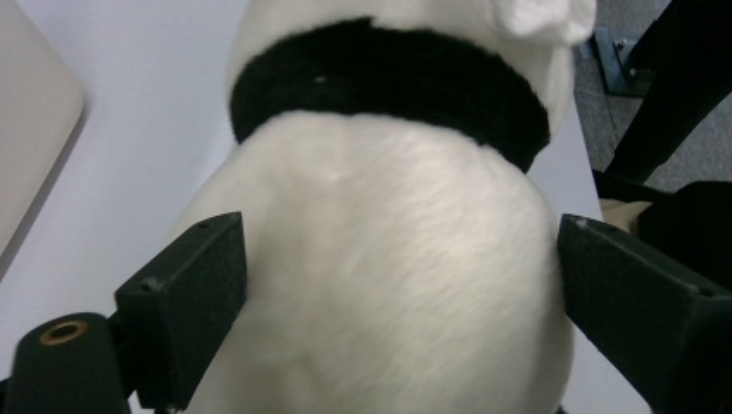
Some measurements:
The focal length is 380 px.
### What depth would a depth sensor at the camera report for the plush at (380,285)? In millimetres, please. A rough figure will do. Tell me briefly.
Somewhere near 84 millimetres.

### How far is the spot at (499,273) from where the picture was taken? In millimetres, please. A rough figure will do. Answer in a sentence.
The camera is 88 millimetres from the spot at (499,273).

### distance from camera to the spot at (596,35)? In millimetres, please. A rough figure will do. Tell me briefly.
Looks like 1276 millimetres.

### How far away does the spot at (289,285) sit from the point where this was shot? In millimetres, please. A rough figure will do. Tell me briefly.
Estimated at 90 millimetres.

